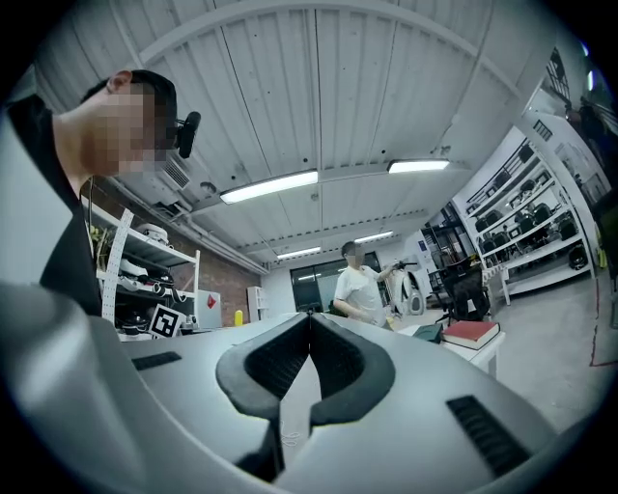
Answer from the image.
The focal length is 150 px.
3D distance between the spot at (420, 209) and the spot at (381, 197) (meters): 2.03
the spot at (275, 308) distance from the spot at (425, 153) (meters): 5.89
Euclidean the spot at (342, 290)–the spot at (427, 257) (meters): 5.76
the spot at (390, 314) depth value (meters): 4.18
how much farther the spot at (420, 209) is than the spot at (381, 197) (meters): 0.86
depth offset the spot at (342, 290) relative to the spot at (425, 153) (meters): -0.58
